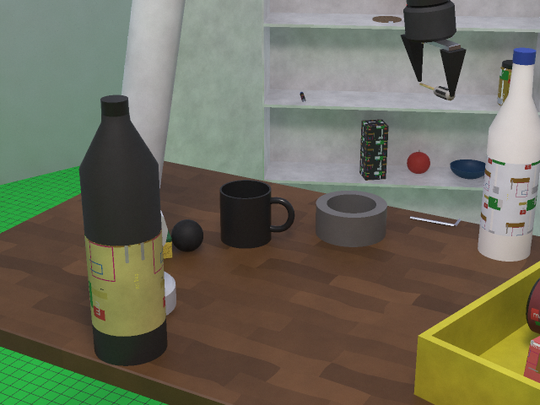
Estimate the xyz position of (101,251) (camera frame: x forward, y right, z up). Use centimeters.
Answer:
(102.7, -18.8, -5.5)

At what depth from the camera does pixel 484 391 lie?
0.952 metres

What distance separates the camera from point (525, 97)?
126.4cm

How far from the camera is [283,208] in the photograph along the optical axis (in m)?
1.517

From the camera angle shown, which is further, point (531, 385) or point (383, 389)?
point (383, 389)

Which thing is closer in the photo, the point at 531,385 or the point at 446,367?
the point at 531,385

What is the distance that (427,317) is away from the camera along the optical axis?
3.884 ft

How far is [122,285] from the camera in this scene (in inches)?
40.90

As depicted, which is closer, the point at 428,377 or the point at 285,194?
the point at 428,377

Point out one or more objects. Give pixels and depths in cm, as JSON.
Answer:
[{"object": "bottle", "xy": [512, 169], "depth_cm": 128.2}]

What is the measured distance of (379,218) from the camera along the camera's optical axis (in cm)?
138.0

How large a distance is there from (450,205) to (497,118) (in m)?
1.992

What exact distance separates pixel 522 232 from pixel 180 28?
58.2 centimetres

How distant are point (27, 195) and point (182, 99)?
1216 millimetres

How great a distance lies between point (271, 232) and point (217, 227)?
0.314ft

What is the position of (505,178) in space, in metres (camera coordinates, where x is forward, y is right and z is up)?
(1.290, 0.330, 0.034)

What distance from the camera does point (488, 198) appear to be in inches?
51.95

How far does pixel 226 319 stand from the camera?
1180 mm
